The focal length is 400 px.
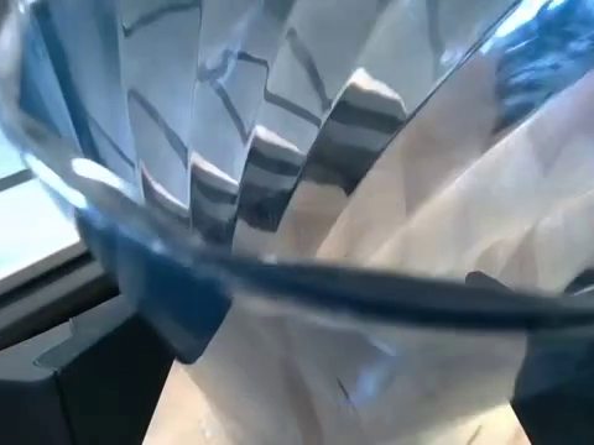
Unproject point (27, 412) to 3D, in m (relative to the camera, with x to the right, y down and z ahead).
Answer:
(-0.035, 0.025, 0.051)

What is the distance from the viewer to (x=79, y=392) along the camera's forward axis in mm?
62

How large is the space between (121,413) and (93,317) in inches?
0.75

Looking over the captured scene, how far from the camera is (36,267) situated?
15.1cm

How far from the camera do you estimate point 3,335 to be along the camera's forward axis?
0.131 metres

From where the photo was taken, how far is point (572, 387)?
0.237ft

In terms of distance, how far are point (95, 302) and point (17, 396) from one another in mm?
106

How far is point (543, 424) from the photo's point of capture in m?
0.079

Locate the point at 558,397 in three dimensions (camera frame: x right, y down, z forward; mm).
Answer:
(50, 34, 75)

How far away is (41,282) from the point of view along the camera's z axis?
14.5cm

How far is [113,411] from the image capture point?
0.072 metres

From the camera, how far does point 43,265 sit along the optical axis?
5.98 inches

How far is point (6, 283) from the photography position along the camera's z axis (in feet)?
0.474

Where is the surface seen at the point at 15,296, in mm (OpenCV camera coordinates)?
(-100, 26, 141)
